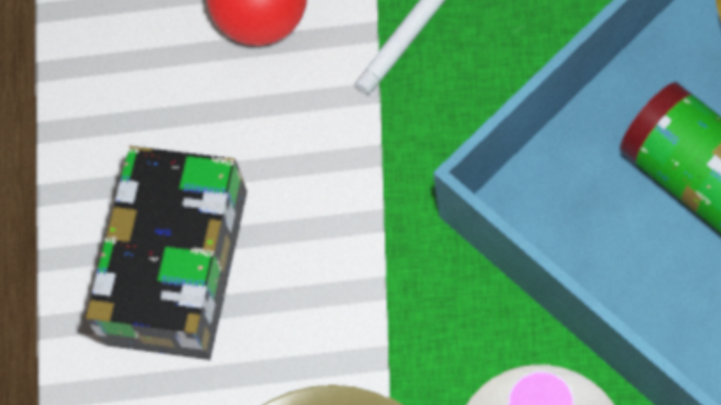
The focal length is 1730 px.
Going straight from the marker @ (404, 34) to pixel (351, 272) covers 0.18 m.
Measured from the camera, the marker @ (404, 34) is 1.23 m away.
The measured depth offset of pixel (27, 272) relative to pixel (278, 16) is 0.96 m.
